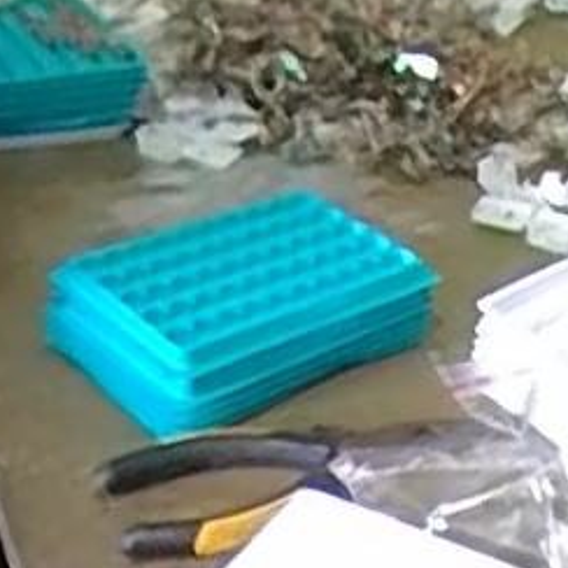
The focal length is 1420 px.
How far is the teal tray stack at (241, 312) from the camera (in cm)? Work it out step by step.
Opposite edges: (69, 360), (421, 259)
True size: about 14.9 cm
Size in pixels = sqrt((421 - 69)^2 + (360 - 259)^2) = 366 px
Distance = focal length * true size / size in pixels = 1420 * 14.9 / 366 = 57.8 cm
